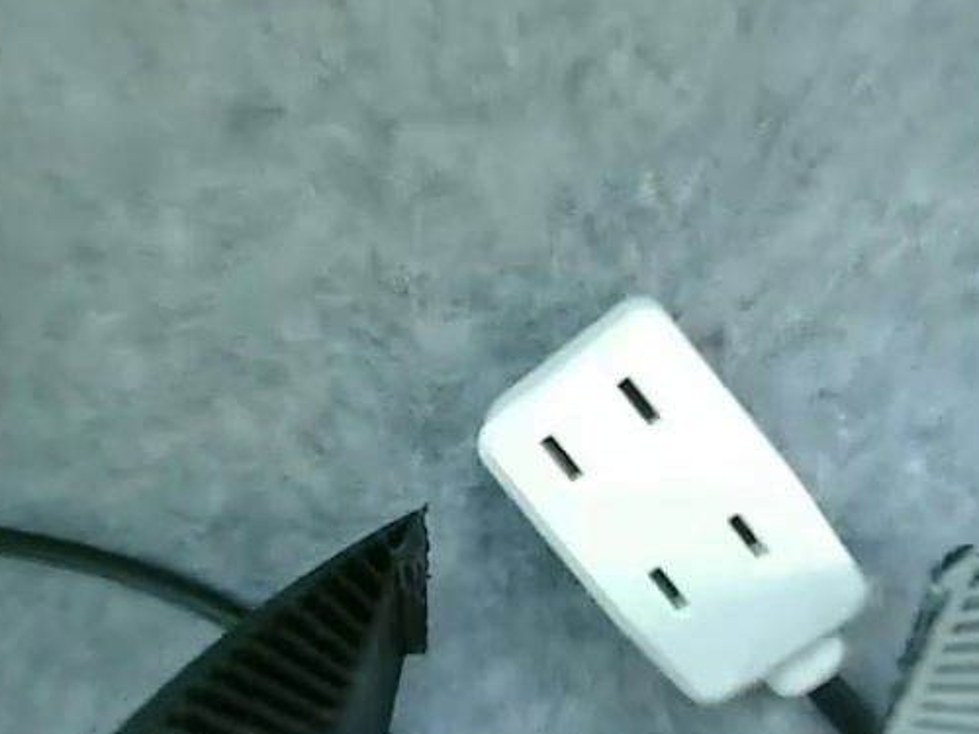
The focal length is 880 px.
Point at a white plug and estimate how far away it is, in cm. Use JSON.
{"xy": [621, 447], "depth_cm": 11.5}
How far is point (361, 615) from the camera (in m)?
0.11
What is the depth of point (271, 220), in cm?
13.6
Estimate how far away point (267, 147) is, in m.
0.14
